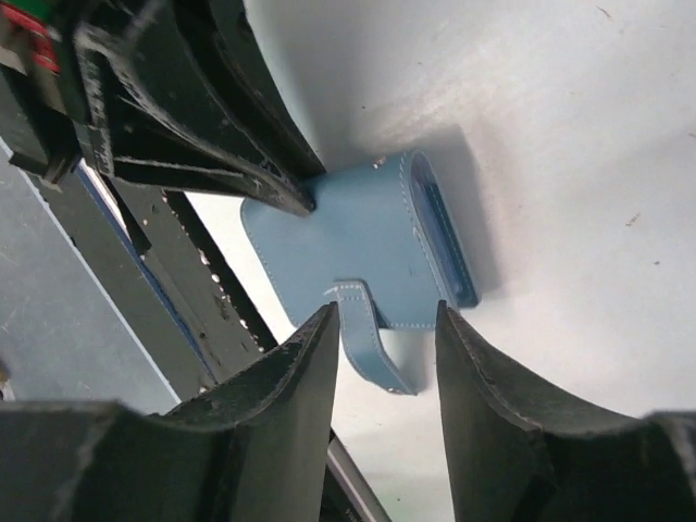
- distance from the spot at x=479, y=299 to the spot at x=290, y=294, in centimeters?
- 10 centimeters
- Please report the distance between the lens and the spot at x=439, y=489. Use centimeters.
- 27 centimeters
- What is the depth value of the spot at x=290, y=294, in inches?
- 10 inches
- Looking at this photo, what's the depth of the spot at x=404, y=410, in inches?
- 10 inches
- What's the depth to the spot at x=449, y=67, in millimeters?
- 174 millimeters
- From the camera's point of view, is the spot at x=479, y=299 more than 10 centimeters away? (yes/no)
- yes
